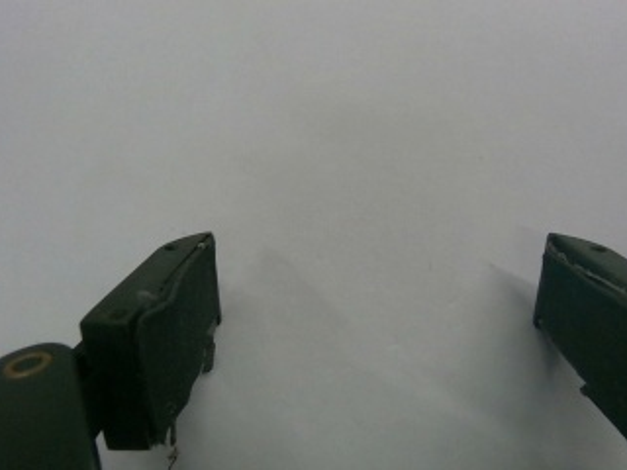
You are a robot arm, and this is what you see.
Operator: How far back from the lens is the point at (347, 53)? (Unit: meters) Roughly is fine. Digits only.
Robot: 0.15
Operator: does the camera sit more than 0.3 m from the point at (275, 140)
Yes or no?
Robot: No
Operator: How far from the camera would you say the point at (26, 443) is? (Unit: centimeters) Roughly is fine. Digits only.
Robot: 5
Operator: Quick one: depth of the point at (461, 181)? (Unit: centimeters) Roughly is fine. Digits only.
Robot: 12
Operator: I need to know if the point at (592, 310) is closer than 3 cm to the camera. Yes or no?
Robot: No
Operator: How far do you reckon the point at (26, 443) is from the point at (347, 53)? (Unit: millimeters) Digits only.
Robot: 143
